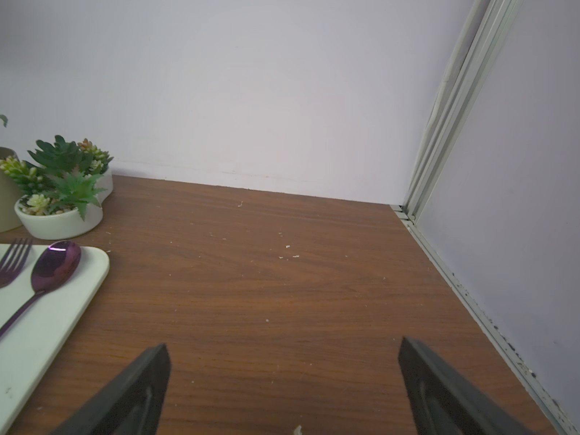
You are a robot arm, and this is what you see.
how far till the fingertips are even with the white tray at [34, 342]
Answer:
3.1 in along the approach axis.
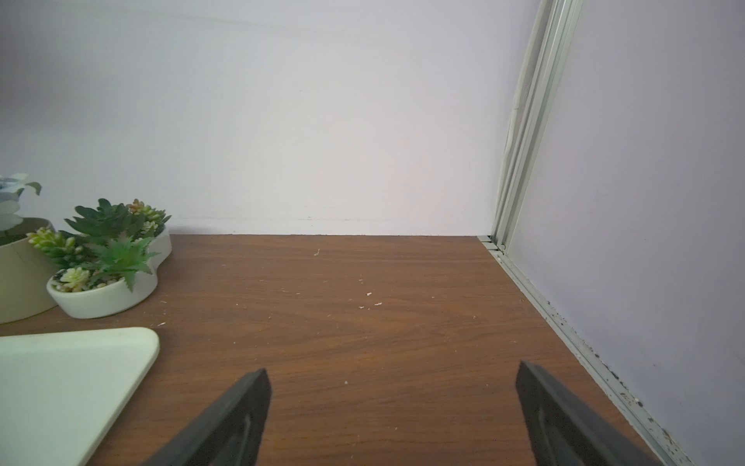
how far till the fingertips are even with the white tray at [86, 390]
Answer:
3.0 in along the approach axis.
